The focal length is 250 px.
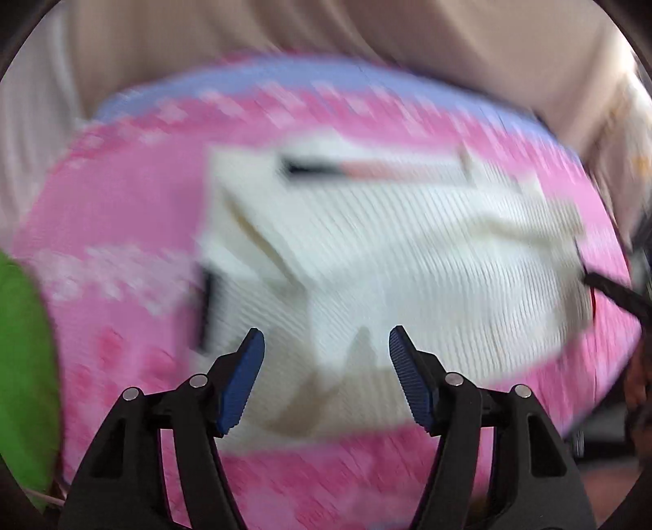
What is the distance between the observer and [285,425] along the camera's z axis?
0.152 meters

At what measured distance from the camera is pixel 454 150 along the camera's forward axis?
13.07 inches

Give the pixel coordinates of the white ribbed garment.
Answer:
(387, 265)

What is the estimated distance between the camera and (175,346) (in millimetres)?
165

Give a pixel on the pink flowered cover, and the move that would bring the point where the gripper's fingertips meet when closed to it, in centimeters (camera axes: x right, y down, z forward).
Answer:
(122,228), offset (-22.0, -7.3, 7.5)

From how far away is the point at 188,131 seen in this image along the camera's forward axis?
0.282 metres

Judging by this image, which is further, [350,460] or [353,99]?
[353,99]

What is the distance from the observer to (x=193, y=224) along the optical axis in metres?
0.217

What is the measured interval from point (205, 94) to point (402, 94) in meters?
0.377

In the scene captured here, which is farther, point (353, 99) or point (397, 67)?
point (397, 67)

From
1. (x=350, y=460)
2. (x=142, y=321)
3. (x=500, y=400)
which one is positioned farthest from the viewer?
(x=142, y=321)

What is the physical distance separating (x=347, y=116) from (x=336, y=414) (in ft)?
1.224

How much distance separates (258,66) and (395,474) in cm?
68.4

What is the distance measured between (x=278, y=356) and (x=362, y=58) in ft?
2.304

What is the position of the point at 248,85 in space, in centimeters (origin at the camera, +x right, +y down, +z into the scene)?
(-14.1, -32.8, 35.7)

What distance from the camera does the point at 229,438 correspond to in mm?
141

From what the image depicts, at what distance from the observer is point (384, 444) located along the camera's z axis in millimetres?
153

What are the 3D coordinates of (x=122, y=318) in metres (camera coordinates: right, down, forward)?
(-0.184, 0.049, 0.167)

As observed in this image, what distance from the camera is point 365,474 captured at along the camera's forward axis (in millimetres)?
140
